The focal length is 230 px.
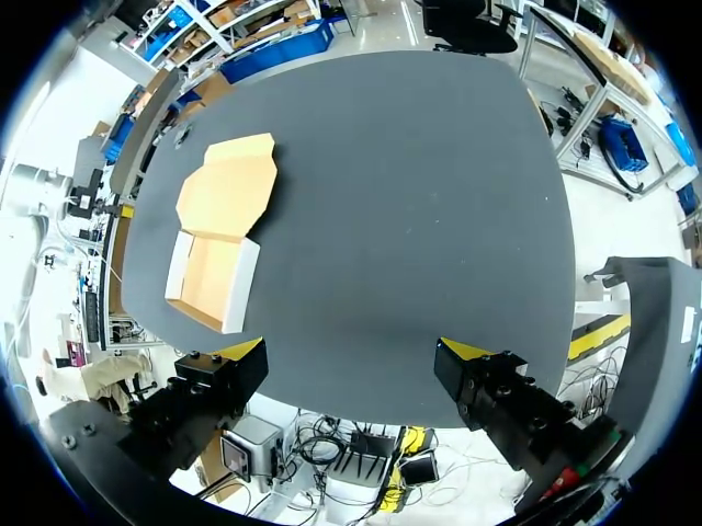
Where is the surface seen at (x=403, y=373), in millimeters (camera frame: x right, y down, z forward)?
(60, 134, 255)

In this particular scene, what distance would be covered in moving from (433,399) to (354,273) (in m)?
0.192

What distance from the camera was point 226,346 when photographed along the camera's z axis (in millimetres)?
330

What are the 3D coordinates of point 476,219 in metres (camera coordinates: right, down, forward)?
(0.156, -0.056, 0.260)

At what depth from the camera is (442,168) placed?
0.282 metres

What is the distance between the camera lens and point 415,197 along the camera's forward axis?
28.6 cm

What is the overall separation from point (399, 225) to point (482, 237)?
0.352 feet

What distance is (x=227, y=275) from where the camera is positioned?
346mm

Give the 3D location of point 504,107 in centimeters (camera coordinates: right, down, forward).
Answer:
(25.9, -26.8, 26.5)

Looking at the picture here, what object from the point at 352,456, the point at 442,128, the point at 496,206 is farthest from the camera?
the point at 352,456

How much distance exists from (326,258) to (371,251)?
0.060 metres

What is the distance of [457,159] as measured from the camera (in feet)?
0.910

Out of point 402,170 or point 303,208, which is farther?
point 303,208

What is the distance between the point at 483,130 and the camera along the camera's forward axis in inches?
10.71

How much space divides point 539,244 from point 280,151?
1.422 ft

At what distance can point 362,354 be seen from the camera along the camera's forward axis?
0.272 m

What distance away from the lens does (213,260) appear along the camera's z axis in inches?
14.21

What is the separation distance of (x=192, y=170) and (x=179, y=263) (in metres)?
0.256

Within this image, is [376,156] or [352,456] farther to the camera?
[352,456]

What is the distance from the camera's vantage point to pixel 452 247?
264mm

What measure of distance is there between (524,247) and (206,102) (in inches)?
82.53

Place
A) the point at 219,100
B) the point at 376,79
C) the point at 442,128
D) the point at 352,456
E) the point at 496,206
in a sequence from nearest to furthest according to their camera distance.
the point at 496,206 < the point at 442,128 < the point at 376,79 < the point at 219,100 < the point at 352,456

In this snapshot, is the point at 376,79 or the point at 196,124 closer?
the point at 376,79
